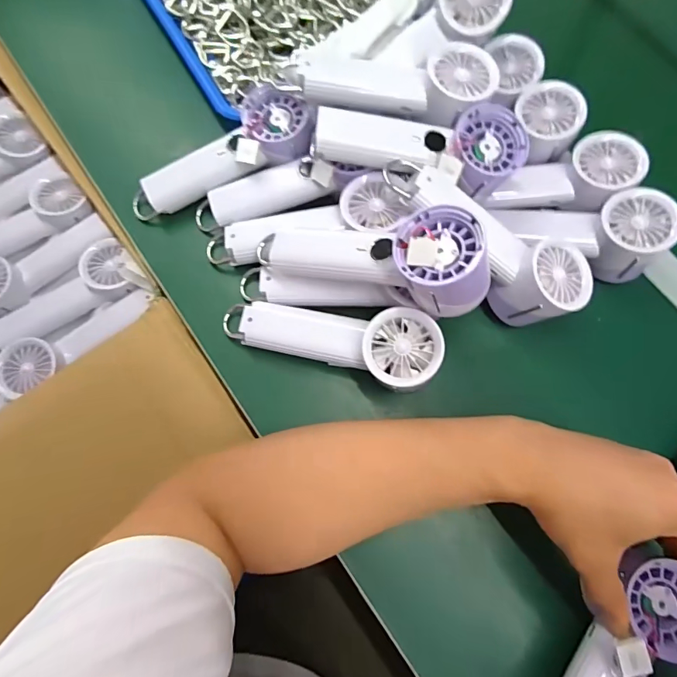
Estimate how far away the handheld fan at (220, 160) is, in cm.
41.8
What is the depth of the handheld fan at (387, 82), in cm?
39.0
